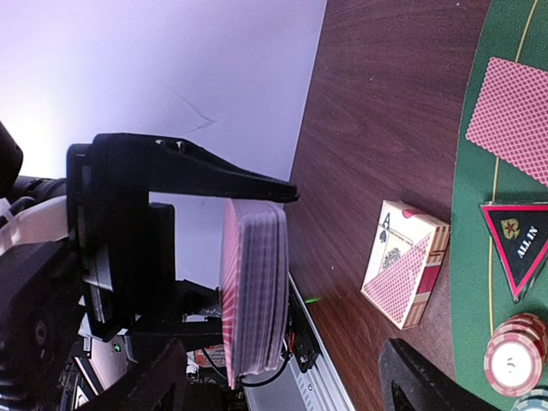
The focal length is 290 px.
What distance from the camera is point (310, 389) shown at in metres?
0.37

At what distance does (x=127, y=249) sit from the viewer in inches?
4.84

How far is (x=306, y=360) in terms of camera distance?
0.38 meters

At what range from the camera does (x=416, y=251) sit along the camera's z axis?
0.651 feet

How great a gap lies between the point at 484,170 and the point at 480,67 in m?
0.07

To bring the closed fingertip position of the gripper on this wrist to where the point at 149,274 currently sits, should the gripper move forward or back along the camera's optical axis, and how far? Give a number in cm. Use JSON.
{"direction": "forward", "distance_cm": 6.2}

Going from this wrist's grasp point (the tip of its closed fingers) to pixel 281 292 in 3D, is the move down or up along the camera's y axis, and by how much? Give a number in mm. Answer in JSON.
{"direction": "up", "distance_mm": 26}

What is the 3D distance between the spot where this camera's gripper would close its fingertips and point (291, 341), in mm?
377

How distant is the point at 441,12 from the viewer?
0.600 feet

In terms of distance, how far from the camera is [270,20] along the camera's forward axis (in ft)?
1.36

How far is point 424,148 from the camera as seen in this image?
0.22 m

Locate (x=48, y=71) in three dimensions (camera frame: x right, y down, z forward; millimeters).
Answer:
(-404, -232, 362)

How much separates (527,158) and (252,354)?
7.07 inches

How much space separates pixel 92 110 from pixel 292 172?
0.38 meters

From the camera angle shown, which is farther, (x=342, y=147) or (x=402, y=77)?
(x=342, y=147)

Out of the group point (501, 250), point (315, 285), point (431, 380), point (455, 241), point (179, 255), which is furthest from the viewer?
point (179, 255)

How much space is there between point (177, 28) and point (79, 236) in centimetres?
41.9

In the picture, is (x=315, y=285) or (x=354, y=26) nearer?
(x=354, y=26)

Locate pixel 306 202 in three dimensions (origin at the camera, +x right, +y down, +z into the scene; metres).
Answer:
(0.044, -0.001, 0.441)

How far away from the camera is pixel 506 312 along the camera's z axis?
13.4 cm

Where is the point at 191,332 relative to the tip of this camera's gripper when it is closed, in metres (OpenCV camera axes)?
(-0.043, 0.007, 0.033)

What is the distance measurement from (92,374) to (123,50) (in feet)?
15.99

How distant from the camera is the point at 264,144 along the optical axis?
51.8cm

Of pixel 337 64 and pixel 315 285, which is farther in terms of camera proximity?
pixel 315 285

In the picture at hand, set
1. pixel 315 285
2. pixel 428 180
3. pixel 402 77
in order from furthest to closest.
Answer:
pixel 315 285, pixel 402 77, pixel 428 180

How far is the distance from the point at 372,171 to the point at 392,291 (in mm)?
126

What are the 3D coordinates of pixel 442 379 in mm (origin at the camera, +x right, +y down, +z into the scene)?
(45, 48, 60)
